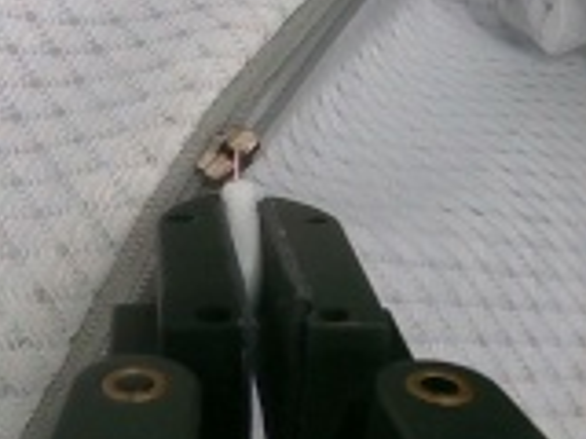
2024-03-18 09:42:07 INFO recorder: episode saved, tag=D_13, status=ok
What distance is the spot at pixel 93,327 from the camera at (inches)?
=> 5.7 inches
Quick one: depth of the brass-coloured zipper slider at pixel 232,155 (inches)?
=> 6.4 inches
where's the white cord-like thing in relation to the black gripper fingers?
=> it's held between the two black gripper fingers.
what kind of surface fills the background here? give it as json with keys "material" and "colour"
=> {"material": "textured fabric", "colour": "white"}
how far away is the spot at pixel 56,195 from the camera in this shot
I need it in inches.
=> 6.1 inches
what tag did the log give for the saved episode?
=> D_13
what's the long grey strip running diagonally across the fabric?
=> a zipper
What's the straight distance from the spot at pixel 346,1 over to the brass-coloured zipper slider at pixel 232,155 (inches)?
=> 2.3 inches
